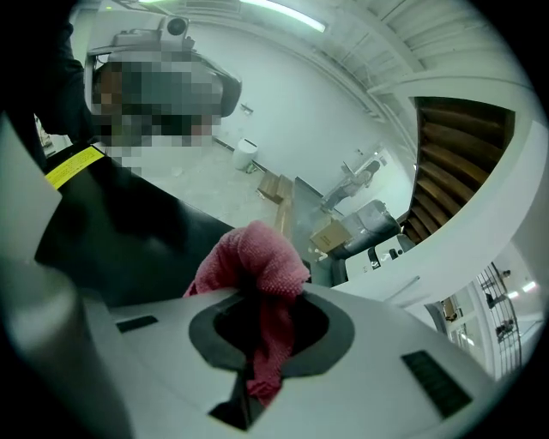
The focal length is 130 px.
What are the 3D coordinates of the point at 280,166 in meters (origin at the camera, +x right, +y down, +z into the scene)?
(0.225, -1.207, 3.060)

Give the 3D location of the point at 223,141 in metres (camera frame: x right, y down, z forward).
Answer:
(-1.175, -1.831, 2.809)

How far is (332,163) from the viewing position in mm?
2780

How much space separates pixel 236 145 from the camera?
9.354 feet

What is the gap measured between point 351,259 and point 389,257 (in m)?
0.519

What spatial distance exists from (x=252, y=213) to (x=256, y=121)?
2.053 m

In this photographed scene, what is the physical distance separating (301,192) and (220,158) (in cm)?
199.2

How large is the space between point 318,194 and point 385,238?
2.101 m

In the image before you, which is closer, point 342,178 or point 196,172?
point 196,172

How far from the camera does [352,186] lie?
2946 mm

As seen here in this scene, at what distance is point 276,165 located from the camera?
3.058 metres

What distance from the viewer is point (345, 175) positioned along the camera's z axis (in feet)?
9.502

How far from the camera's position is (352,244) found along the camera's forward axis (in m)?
1.794

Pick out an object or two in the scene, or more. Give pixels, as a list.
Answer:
- cloth (256, 256)

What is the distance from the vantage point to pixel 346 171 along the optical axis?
281.8cm

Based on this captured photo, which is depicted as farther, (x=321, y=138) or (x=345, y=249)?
(x=321, y=138)

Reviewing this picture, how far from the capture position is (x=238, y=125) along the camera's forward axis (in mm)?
2547
